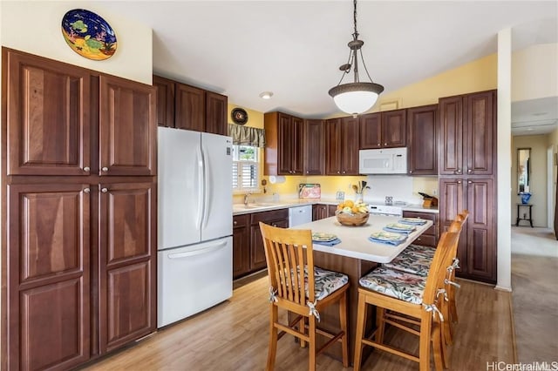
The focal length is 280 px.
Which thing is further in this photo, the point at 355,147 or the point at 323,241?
the point at 355,147

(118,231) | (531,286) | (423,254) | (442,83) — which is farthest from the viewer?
(442,83)

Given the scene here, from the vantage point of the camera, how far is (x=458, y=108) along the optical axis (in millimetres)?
3566

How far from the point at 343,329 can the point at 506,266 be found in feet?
8.51

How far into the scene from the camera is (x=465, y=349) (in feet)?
6.96

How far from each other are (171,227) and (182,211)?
17 centimetres

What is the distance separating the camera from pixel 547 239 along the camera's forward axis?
575 centimetres

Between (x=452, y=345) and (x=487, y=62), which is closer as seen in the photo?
(x=452, y=345)

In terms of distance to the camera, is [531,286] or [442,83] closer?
[531,286]

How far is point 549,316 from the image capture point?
267cm

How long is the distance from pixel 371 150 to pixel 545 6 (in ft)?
7.93

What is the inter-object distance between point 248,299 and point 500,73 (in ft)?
12.8

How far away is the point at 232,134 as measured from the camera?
412cm

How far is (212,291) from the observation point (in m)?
2.79

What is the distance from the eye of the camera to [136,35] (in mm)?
2305

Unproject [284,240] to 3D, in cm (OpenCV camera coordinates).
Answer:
(3, 33, 168)

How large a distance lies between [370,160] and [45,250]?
414cm

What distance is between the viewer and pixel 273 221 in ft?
13.3

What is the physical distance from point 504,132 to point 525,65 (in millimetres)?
1221

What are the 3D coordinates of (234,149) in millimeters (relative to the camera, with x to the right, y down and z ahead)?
(-677, -556, 4316)

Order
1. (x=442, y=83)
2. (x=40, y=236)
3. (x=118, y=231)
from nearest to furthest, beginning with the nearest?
1. (x=40, y=236)
2. (x=118, y=231)
3. (x=442, y=83)

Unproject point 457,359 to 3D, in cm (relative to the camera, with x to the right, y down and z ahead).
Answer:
(128, 125, 201)

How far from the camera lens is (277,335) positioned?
1.91 m
